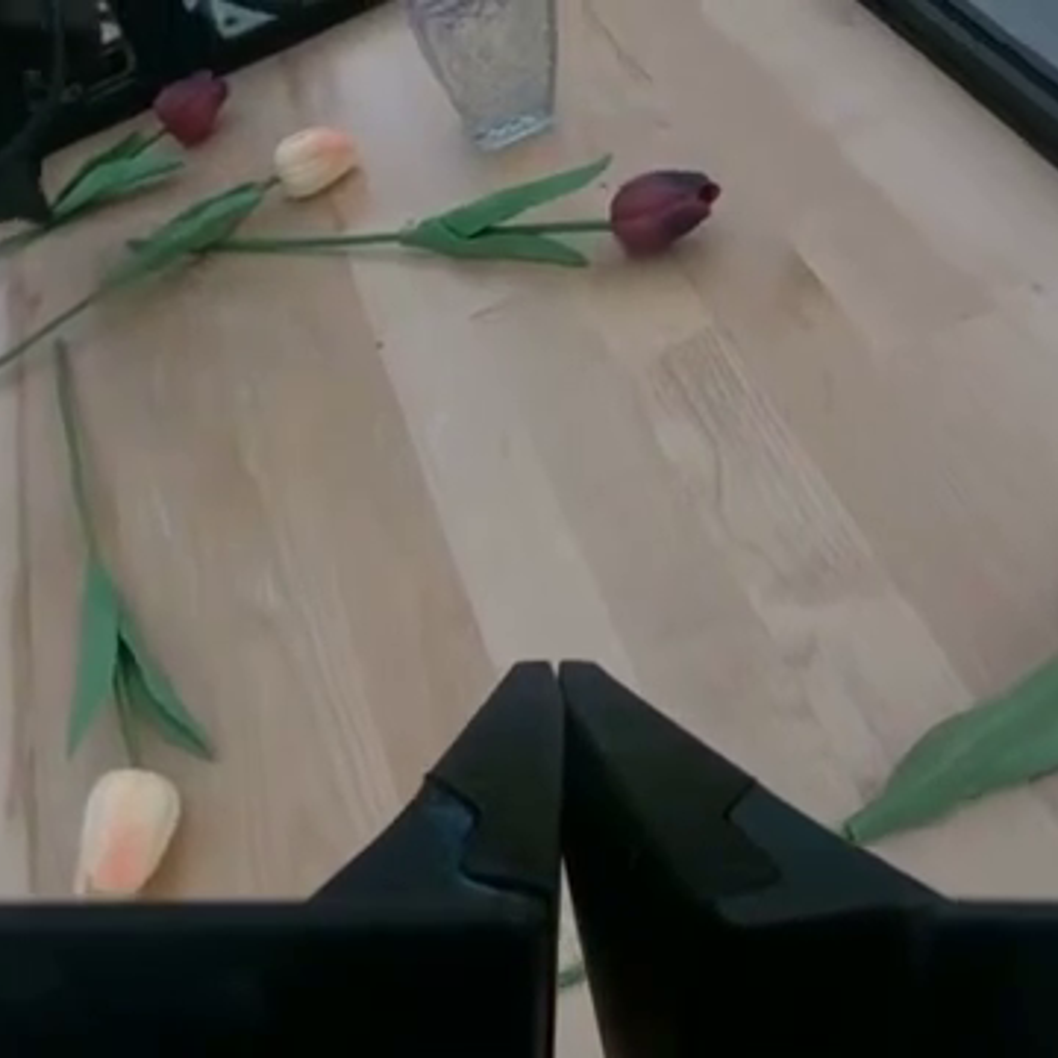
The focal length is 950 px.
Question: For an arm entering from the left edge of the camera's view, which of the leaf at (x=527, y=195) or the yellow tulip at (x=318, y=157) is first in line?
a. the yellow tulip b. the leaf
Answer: a. the yellow tulip

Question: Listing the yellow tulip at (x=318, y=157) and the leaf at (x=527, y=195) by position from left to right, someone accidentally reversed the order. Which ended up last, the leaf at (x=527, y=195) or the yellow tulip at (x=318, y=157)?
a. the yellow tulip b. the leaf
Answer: a. the yellow tulip

